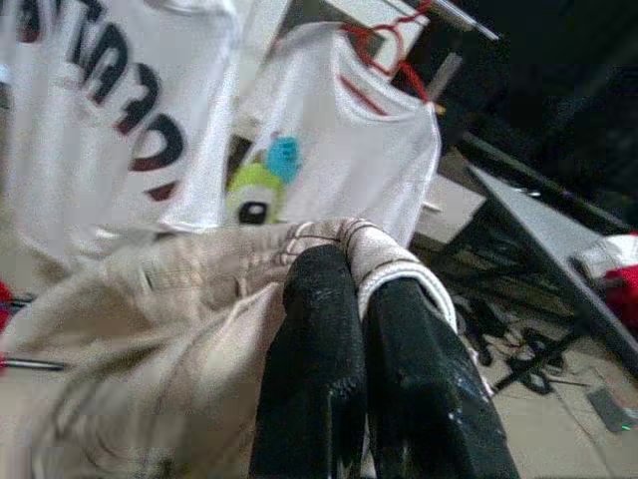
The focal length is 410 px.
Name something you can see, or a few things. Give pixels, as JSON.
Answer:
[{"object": "red hanger", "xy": [384, 51]}]

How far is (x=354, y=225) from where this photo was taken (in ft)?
0.34

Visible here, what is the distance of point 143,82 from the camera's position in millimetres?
505

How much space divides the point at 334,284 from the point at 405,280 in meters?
0.01

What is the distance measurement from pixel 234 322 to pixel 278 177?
61.0cm

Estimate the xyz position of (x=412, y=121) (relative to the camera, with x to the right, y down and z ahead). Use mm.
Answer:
(132, -173, 595)

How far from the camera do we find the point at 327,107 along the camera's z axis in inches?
25.64

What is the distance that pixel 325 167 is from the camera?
66.3 centimetres

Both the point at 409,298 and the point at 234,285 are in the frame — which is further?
the point at 234,285

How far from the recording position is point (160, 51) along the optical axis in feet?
1.61

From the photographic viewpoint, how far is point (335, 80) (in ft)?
2.09

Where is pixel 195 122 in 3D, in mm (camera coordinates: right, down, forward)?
(-152, -140, 487)

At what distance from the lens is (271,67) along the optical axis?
2.170 feet

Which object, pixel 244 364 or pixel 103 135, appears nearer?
pixel 244 364

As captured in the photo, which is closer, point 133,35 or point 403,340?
point 403,340

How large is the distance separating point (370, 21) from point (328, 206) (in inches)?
11.48

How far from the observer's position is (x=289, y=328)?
0.223 ft

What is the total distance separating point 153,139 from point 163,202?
0.08m
